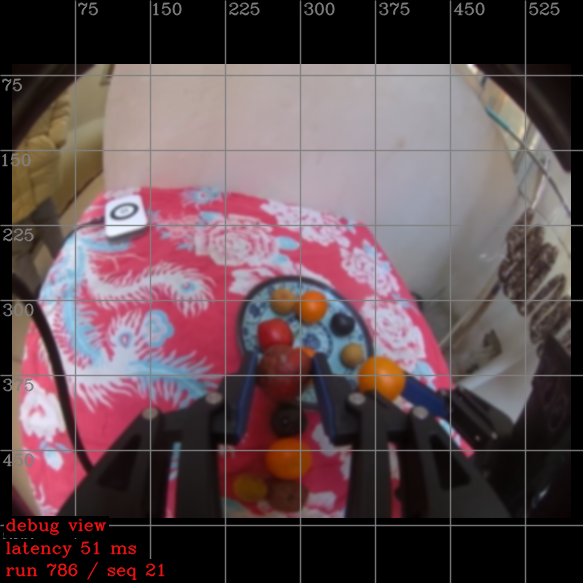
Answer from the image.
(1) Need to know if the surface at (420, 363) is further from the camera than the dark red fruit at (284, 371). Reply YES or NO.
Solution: YES
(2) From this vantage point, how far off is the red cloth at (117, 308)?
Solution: About 15.8 cm
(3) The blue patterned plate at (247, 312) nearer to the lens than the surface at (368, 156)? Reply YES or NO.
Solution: YES
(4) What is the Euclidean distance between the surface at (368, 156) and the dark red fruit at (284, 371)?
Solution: About 40.9 cm
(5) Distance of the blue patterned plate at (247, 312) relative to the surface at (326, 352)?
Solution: About 8.9 cm
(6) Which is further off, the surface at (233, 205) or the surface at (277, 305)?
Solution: The surface at (233, 205)
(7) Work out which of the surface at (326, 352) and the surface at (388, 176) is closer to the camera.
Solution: The surface at (326, 352)
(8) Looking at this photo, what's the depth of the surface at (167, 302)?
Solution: About 18.4 cm
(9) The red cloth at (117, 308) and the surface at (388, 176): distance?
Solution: About 50.6 cm
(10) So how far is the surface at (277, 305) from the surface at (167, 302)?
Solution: About 10.7 cm
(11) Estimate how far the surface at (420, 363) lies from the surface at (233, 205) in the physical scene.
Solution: About 37.7 cm
